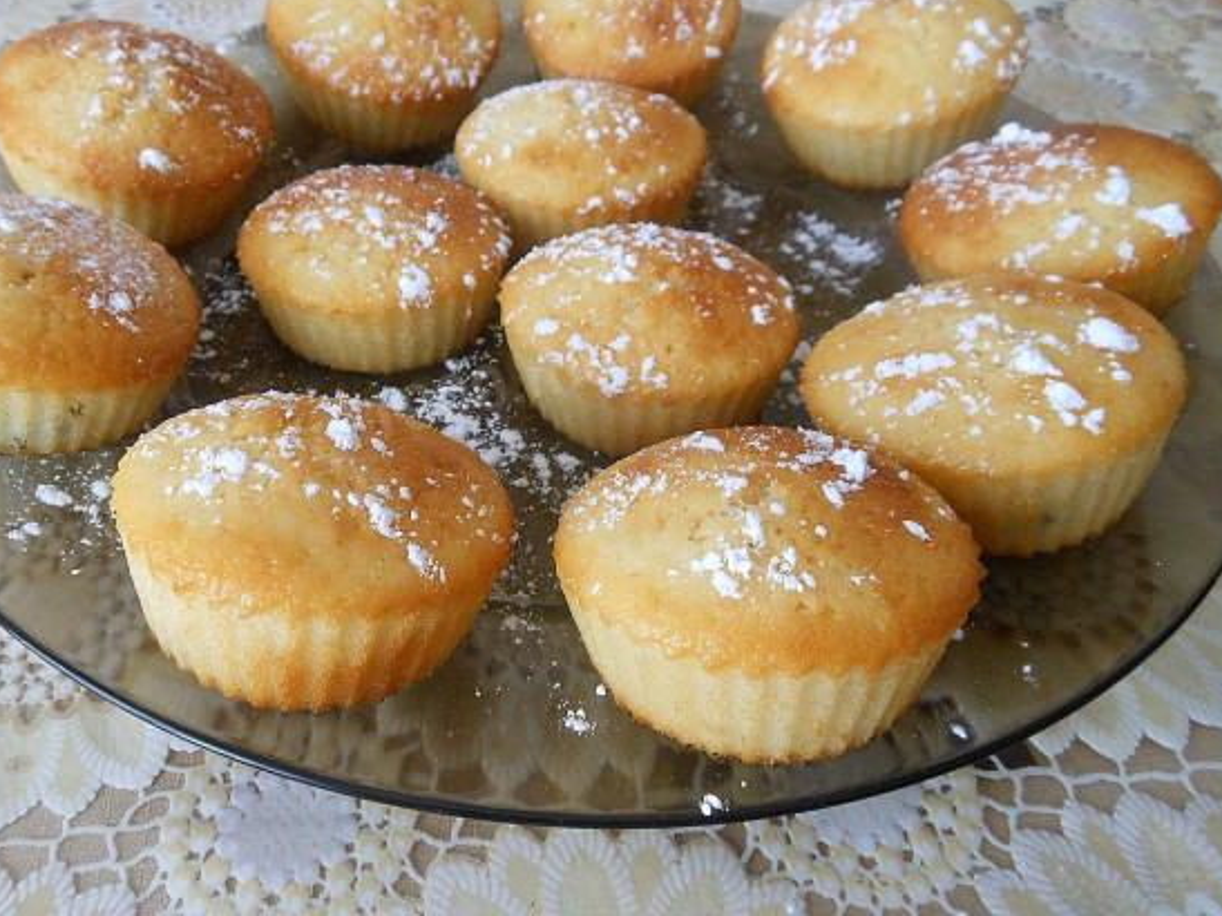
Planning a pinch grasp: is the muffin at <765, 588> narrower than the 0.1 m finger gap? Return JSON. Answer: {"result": true}
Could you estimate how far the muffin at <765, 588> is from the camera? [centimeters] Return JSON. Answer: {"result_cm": 28.7}
